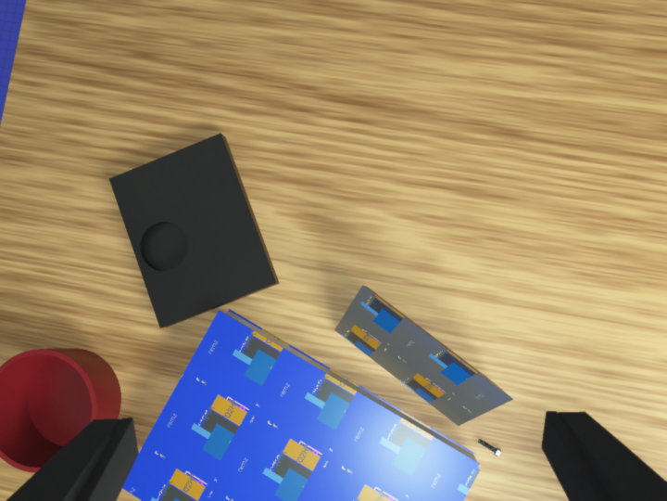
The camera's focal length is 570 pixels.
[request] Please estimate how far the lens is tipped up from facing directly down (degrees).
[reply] ~7°.
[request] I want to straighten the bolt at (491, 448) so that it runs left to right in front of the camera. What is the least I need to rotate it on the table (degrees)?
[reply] ~31°.
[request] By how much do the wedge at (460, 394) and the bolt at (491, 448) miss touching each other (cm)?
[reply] ~1.9 cm.
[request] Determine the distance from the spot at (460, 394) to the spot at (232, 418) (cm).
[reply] ~18.5 cm.
